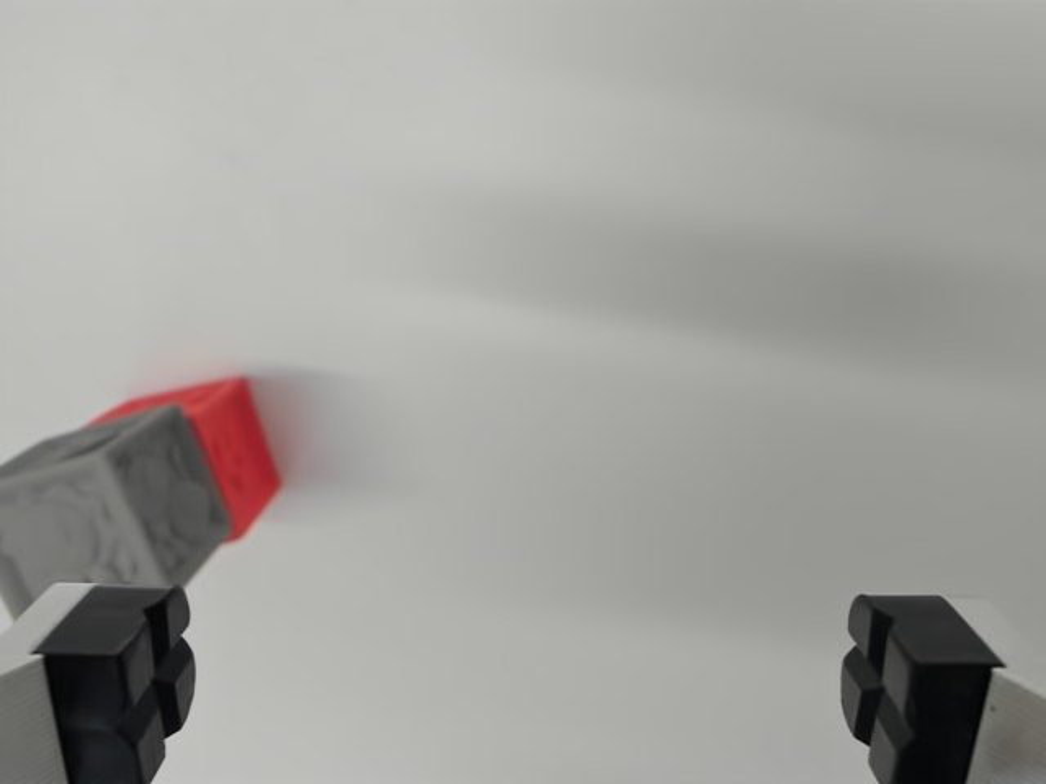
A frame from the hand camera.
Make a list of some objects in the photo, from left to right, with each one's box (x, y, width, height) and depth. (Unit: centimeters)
gray block: [0, 405, 229, 211], 25.9 cm
red block: [92, 377, 187, 164], 32.9 cm

